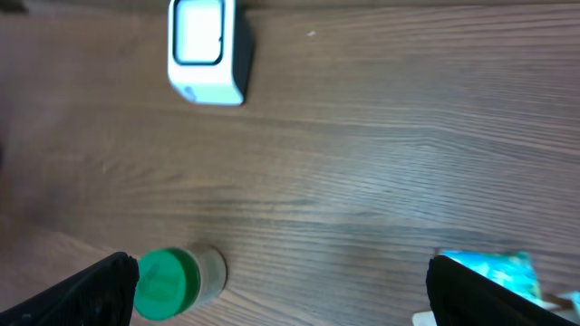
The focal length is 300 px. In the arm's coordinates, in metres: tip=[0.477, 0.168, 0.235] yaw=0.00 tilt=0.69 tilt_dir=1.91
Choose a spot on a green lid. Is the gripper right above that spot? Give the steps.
Green lid: at (168, 285)
Where the gripper would land: (346, 239)
Offset right in the picture ≈ -0.162 m
Offset up in the picture ≈ -0.043 m
Picture right, in the arm's axes = (cos(yaw), sin(yaw)) = (cos(0.00), sin(0.00)) = (1.000, 0.000)
Picture up, in the arm's axes = (-sin(yaw), cos(yaw)) = (0.000, 1.000)
Move = offset right × picture right + offset up × picture up = -0.162 × (1.000, 0.000) + (-0.043) × (0.000, 1.000) = (-0.162, -0.043) m
Goal = tip + move = (0.477, 0.168) + (-0.162, -0.043) = (0.315, 0.125) m
Length of the move = √((-0.162)² + (-0.043)²) = 0.168 m
Lined up (within 0.02 m)? 0.168 ≥ 0.02, so no
